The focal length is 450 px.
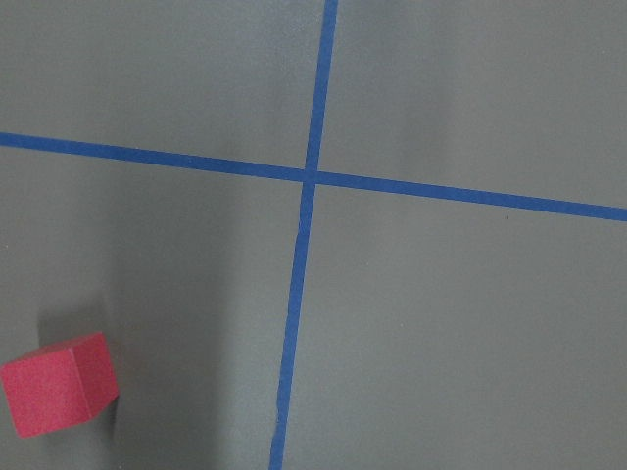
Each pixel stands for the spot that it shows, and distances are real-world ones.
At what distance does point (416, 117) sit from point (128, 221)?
0.794 feet

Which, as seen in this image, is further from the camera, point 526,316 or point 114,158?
point 526,316

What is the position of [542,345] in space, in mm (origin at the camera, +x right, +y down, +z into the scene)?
(190, 93, 376)

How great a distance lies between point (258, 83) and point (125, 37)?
0.350 feet

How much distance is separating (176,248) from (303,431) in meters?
0.178

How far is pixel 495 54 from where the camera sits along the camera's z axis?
0.366 m

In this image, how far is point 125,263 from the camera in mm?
352

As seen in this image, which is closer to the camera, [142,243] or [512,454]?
[142,243]

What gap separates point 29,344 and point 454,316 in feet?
1.103

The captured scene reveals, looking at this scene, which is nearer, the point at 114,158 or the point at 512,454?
the point at 114,158

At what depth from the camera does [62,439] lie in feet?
1.157

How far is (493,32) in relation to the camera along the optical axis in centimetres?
36.6

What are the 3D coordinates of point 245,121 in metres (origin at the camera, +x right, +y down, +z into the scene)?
(-0.054, -0.088, 0.355)

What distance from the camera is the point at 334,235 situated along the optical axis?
14.25 inches

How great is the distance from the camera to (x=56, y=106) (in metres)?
0.346

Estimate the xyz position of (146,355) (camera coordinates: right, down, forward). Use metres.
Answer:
(-0.131, 0.096, 0.355)

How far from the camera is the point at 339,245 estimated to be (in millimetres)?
362

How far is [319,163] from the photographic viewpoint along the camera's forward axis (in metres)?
0.360

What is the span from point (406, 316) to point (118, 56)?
1.002 feet

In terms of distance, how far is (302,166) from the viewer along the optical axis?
35.9 centimetres

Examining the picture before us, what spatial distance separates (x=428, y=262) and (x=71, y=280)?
282 millimetres
